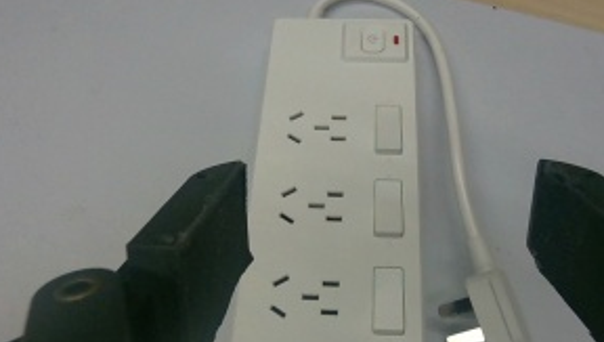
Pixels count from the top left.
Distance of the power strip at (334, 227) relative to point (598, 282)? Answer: 15.0 cm
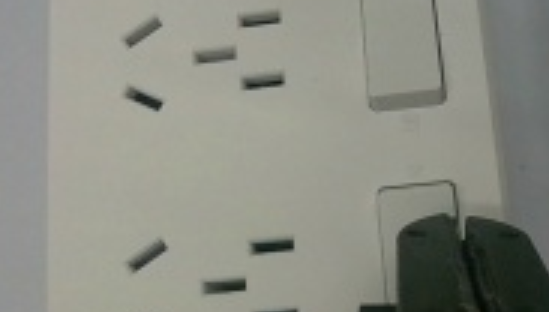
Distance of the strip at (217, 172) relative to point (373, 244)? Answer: 3.2 cm
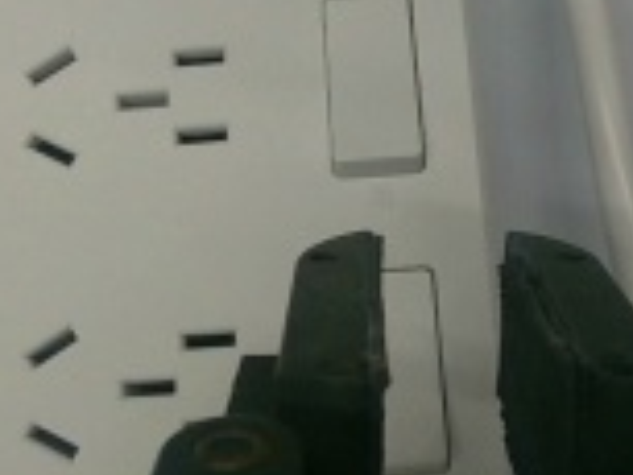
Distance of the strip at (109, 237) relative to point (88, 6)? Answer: 3.8 cm
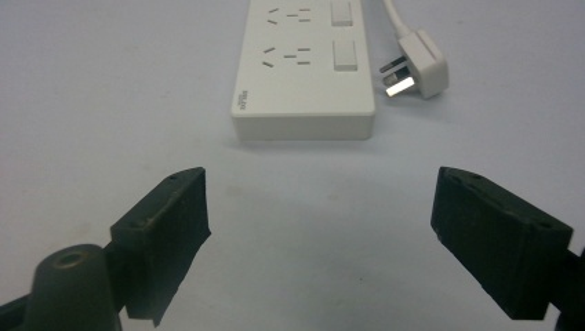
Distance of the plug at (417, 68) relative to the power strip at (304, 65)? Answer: 6.9 cm
